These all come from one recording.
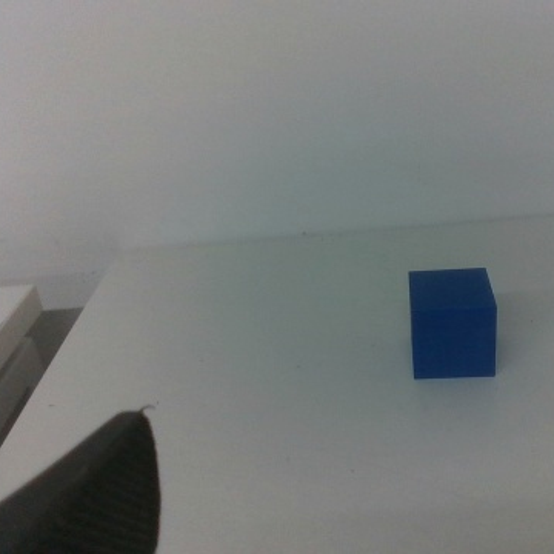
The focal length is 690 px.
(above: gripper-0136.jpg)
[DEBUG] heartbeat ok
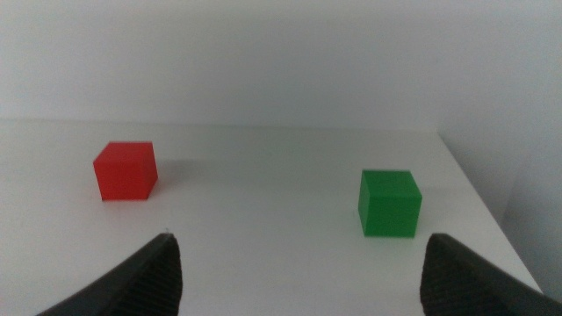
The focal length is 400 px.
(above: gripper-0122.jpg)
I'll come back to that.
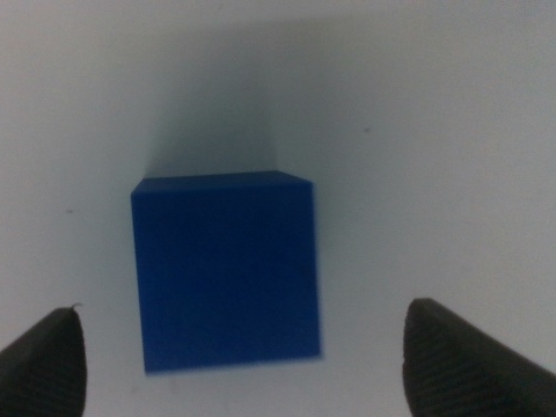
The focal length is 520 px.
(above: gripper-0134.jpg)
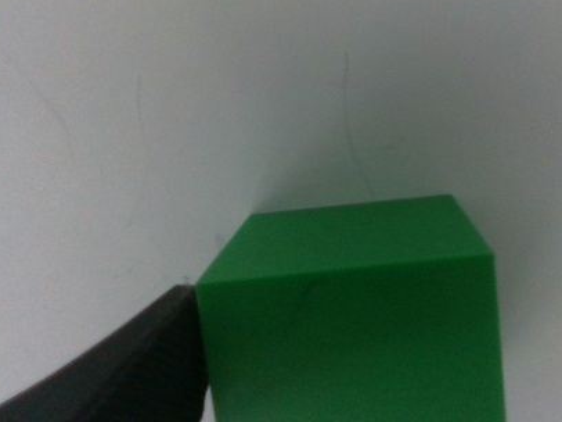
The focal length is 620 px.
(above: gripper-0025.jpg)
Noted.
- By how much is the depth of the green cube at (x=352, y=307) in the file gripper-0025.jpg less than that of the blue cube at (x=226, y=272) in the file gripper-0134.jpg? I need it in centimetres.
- 4.3cm
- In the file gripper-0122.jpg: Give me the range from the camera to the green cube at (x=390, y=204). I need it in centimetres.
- ~37.5cm
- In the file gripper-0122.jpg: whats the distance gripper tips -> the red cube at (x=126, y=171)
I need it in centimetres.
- ~35.8cm
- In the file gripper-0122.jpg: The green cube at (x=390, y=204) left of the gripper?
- no
